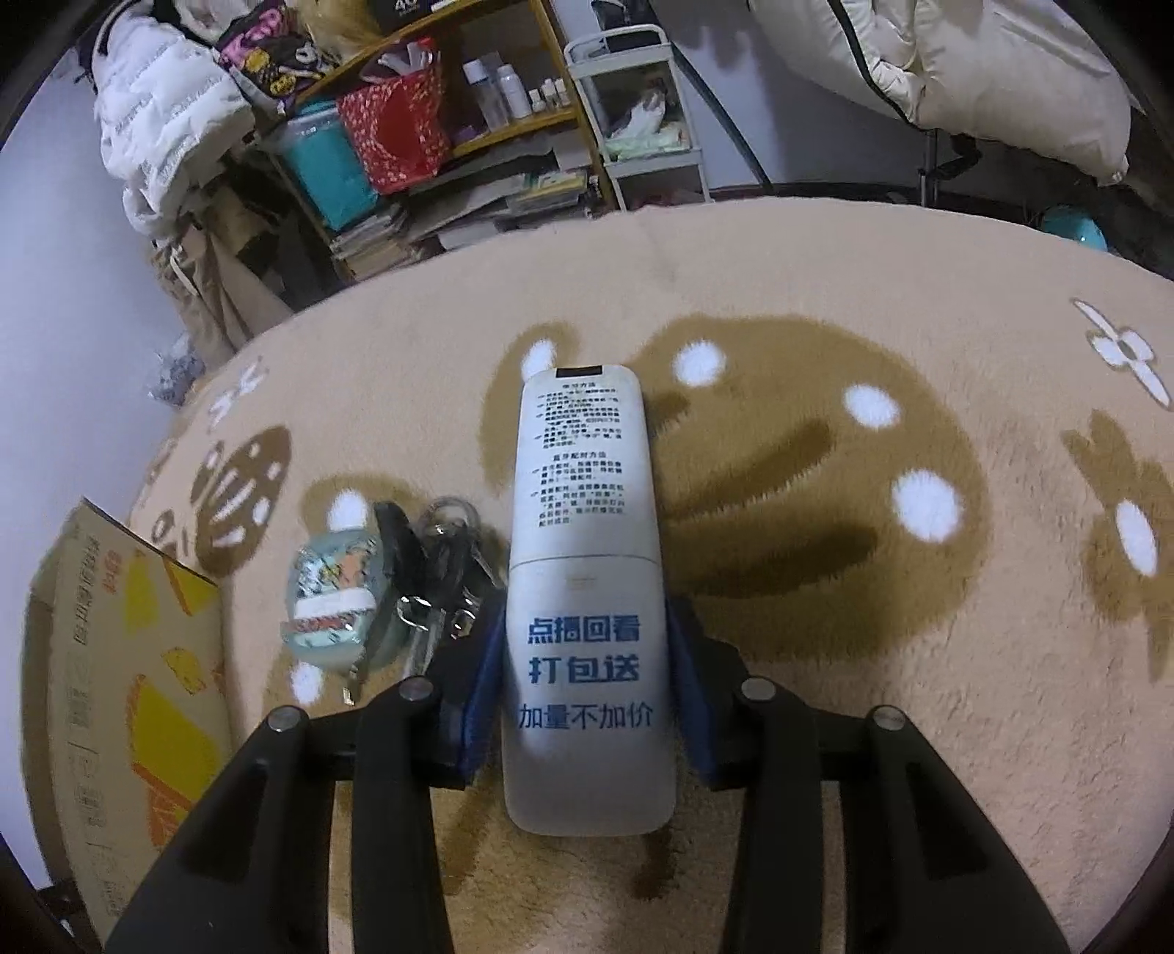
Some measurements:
The white rack has a depth from the camera of 65.8cm.
Measured across, the long white remote comes to 3.8cm.
Of the pale green case and the long white remote, the one sitting further away is the pale green case.
